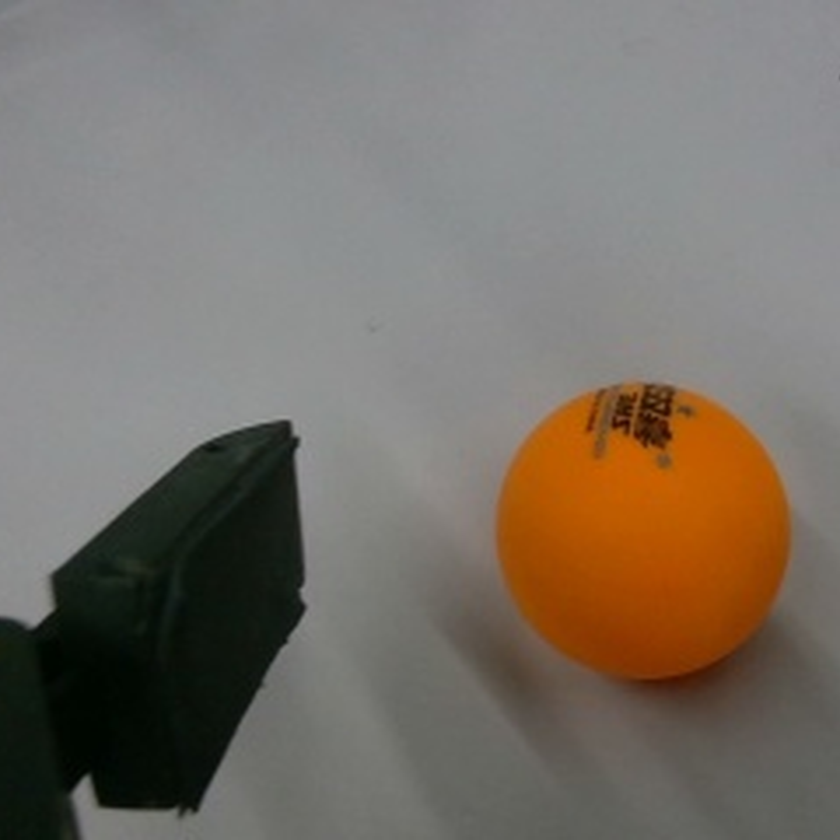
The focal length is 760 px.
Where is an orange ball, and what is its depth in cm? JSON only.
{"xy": [642, 533], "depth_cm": 8.8}
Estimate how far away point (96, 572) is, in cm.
6.0
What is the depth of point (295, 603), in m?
0.089
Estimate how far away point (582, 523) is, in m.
0.090
